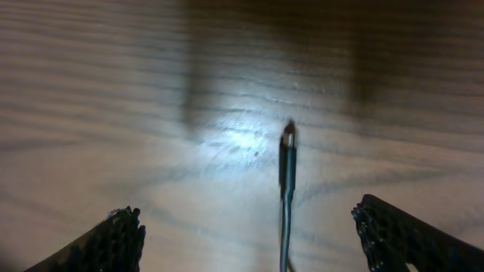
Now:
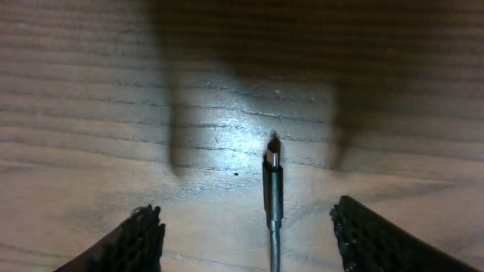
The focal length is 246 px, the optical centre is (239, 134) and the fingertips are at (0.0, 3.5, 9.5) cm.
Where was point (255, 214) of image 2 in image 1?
[271, 192]
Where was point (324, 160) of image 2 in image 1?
[331, 145]
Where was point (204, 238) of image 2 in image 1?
[223, 214]
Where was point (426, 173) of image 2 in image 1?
[418, 160]
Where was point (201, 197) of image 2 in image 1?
[224, 174]
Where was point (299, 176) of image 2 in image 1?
[309, 158]
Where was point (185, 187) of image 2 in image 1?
[211, 164]
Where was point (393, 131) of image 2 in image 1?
[389, 121]
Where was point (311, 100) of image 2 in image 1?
[322, 91]
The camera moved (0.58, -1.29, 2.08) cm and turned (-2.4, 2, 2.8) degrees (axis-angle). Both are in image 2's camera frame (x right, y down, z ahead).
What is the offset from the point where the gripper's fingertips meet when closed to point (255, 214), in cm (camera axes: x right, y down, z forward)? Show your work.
In image 1: (271, 192)
Lens distortion: small
Without the rotation = (271, 192) rotated by (2.4, -2, -2.8) degrees = (265, 180)
Parallax in y = 180 - 214 = -34 px
Pixels from centre = 180 - 134 = 46 px
Depth = (focal length * move down - pixels from centre * move ahead) / parallax = (246 * (-1.29) - 46 * 2.08) / (-34) = (-317.34 - 95.68) / (-34) = -413.02 / (-34) = 12.1 cm
Right of the camera = (x - centre x) * depth / focal length = (255 - 239) * 12.1 / 246 = 0.8 cm
Down from the camera = (y - centre y) * depth / focal length = (214 - 134) * 12.1 / 246 = 3.9 cm
Offset = (right, down, depth) - fingertips = (0.8, 3.9, 12.1) - (0.0, 3.5, 9.5) = (0.8, 0.4, 2.6) cm
If I closed now, would that point be between the fingertips? no
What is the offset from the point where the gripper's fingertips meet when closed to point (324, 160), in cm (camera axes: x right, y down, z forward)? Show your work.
In image 1: (331, 145)
Lens distortion: small
Without the rotation = (331, 145) rotated by (2.4, -2, -2.8) degrees = (321, 130)
Parallax in y = 130 - 160 = -30 px
Pixels from centre = 130 - 134 = -4 px
Depth = (focal length * move down - pixels from centre * move ahead) / parallax = (246 * (-1.29) - (-4) * 2.08) / (-30) = (-317.34 - (-8.32)) / (-30) = -309.02 / (-30) = 10.3 cm
Right of the camera = (x - centre x) * depth / focal length = (324 - 239) * 10.3 / 246 = 3.6 cm
Down from the camera = (y - centre y) * depth / focal length = (160 - 134) * 10.3 / 246 = 1.1 cm
Offset = (right, down, depth) - fingertips = (3.6, 1.1, 10.3) - (0.0, 3.5, 9.5) = (3.6, -2.4, 0.8) cm
If I closed now, would that point be between the fingertips? no
